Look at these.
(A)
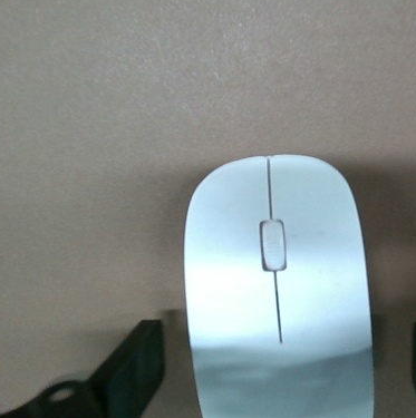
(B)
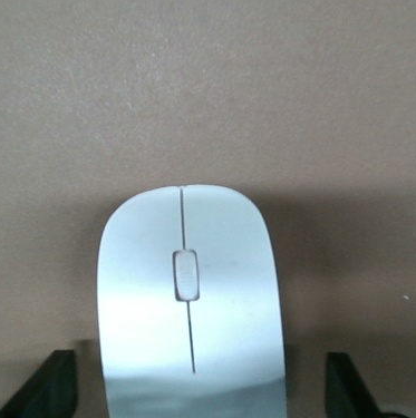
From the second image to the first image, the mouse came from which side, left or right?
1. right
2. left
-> 2
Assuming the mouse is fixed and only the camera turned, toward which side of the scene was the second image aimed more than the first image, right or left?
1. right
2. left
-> 1
